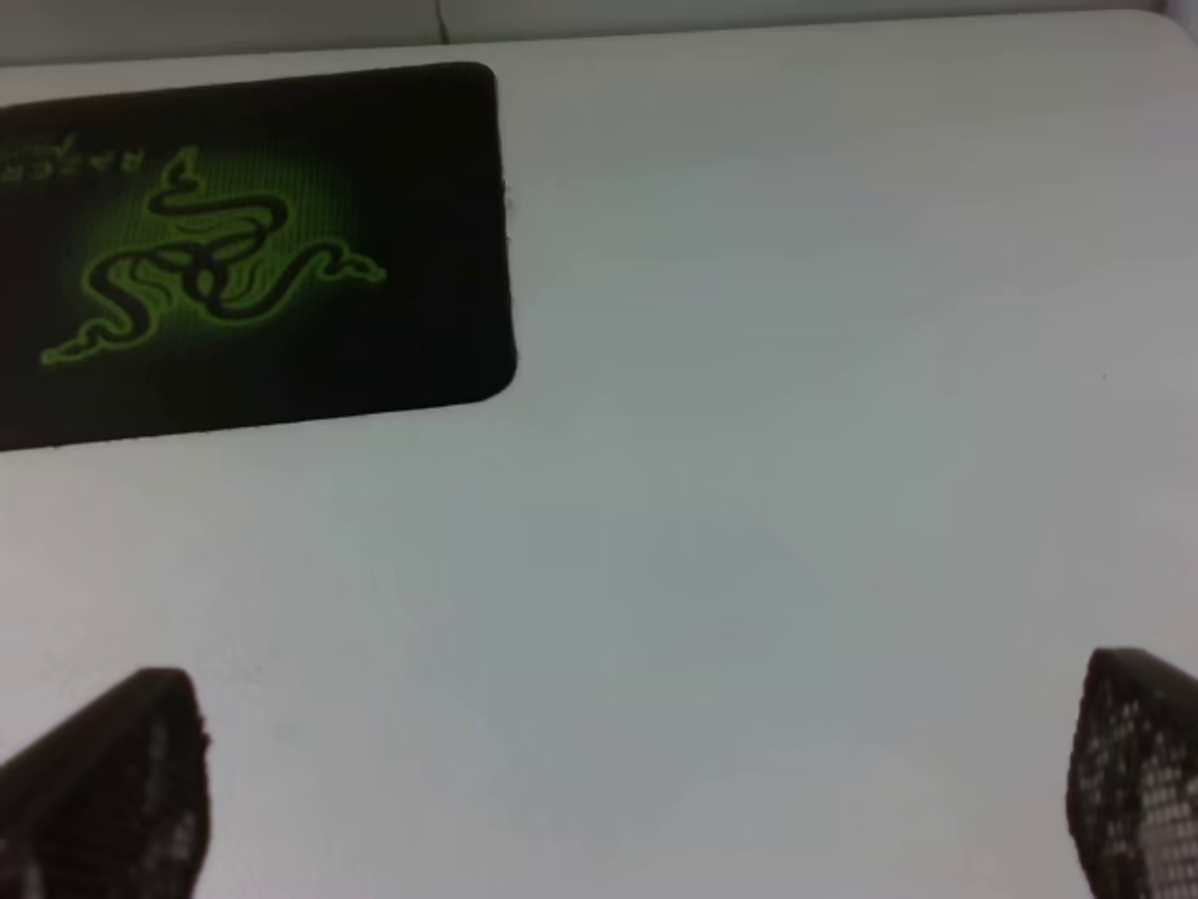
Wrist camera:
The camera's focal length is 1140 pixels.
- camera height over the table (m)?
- 0.369 meters
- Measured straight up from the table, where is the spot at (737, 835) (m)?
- 0.000 meters
